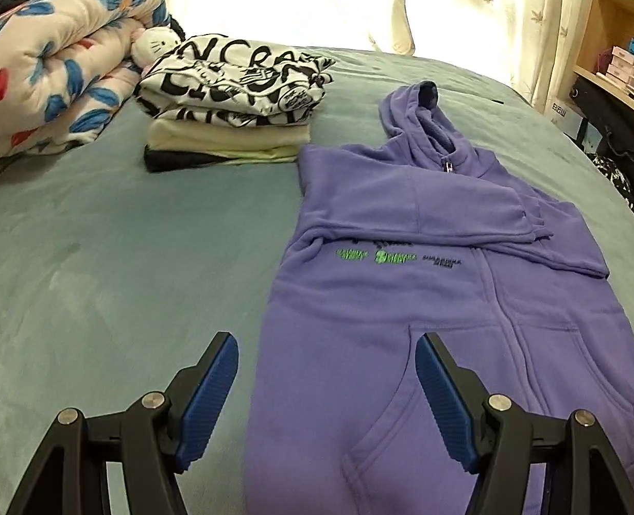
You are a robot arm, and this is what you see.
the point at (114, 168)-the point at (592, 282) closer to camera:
The point at (592, 282)
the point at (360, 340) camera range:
26.6 cm
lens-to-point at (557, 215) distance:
43.9 cm
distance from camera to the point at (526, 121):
73.6 cm
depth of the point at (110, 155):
48.6 cm
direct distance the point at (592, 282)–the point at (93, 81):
104.9 cm
